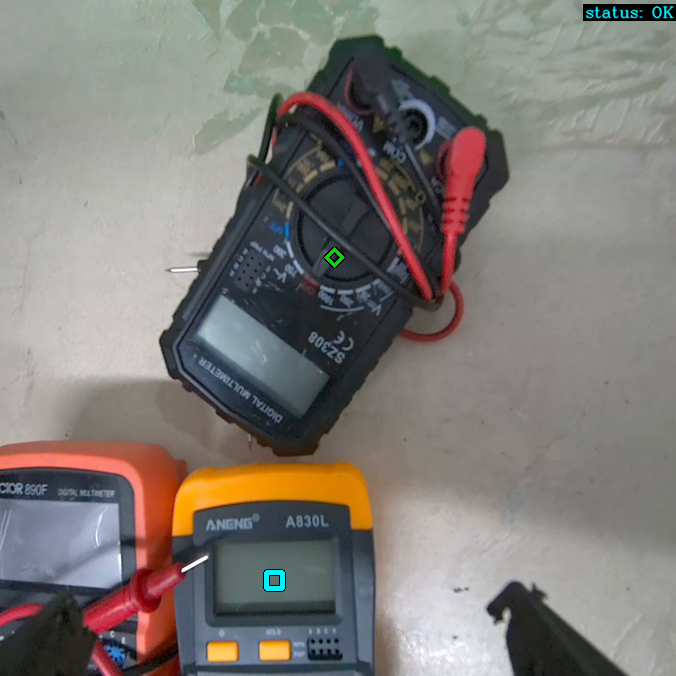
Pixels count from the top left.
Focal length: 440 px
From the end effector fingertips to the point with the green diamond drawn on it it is 10 cm.
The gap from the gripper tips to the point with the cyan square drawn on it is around 5 cm.
